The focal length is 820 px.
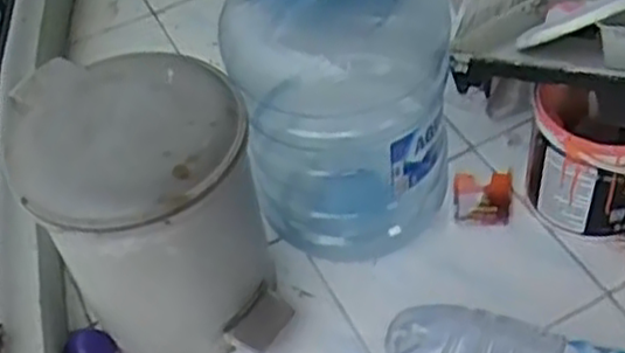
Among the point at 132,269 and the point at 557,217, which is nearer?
the point at 132,269

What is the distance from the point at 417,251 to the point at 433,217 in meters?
0.052

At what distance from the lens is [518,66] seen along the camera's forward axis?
0.950 metres

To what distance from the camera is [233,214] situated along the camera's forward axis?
0.919 metres

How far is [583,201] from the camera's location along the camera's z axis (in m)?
1.033

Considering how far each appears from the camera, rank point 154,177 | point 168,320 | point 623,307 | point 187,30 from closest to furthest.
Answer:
point 154,177 < point 168,320 < point 623,307 < point 187,30

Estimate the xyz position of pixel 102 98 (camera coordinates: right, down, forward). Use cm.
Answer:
(-22.1, -8.2, 87.0)

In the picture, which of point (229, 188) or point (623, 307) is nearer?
point (229, 188)

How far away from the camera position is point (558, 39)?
1.004 meters

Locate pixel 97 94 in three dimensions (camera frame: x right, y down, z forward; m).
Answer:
(-0.227, -0.087, 0.872)

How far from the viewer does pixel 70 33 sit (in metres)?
1.551

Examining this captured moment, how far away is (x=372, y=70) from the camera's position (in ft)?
3.041

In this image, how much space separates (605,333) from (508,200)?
0.215m

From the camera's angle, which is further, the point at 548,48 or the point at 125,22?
the point at 125,22

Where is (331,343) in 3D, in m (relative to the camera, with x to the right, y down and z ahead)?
(0.024, 0.209, 1.037)

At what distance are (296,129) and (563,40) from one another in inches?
13.95

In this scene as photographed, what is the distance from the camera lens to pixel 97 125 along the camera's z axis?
842mm

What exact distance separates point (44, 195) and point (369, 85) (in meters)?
0.364

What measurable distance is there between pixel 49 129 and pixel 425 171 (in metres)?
0.463

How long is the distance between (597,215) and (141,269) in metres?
0.576

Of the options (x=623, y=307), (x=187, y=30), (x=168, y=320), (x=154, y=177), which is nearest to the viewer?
(x=154, y=177)

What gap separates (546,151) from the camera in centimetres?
101.8

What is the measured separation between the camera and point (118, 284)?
86.1 cm
